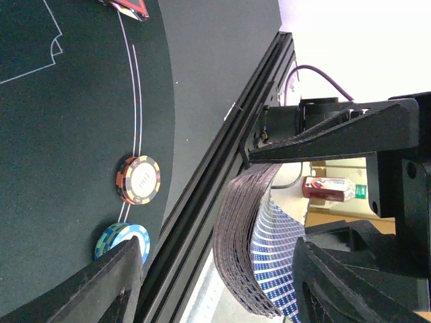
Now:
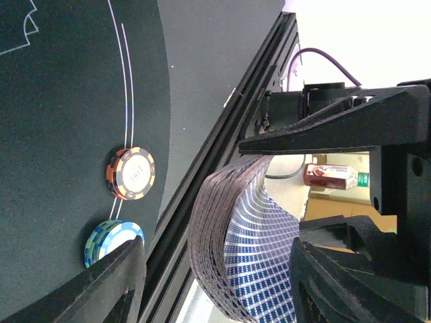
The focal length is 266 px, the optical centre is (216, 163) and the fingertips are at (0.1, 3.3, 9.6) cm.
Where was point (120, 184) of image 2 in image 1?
[128, 189]
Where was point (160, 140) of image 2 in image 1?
[165, 150]
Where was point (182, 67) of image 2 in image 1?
[186, 83]
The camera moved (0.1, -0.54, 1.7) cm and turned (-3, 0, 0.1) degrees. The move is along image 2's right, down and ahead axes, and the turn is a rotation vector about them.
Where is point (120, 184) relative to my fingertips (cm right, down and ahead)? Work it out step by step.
In image 1: (128, 189)
Lens distortion: small
Corrected for the turn = (128, 189) rotated by (3, 0, -0.1) degrees = (128, 175)
Shift in y = 175 - 184 = -9 px, too small to triangulate
Depth by eye ≈ 18.8 cm
Right of the camera = (x - centre x) * depth / focal length = (120 - 216) * 18.8 / 266 = -6.8 cm
Down from the camera = (y - centre y) * depth / focal length = (184 - 163) * 18.8 / 266 = 1.5 cm
Offset = (right, down, depth) - fingertips = (-6.8, 1.5, 18.8) - (0.1, 3.3, 9.6) = (-6.9, -1.8, 9.2) cm
Between the fingers? no
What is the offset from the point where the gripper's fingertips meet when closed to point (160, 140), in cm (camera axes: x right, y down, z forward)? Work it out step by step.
In image 1: (165, 150)
Lens distortion: small
Corrected for the turn = (165, 150) rotated by (3, 0, -0.1) degrees = (165, 136)
Shift in x = 165 - 160 = 5 px, too small to triangulate
Depth by eye ≈ 23.6 cm
Right of the camera = (x - centre x) * depth / focal length = (160 - 216) * 23.6 / 266 = -5.0 cm
Down from the camera = (y - centre y) * depth / focal length = (140 - 163) * 23.6 / 266 = -2.0 cm
Offset = (right, down, depth) - fingertips = (-5.0, -2.0, 23.6) - (0.1, 3.3, 9.6) = (-5.1, -5.3, 14.0) cm
Between the fingers? no
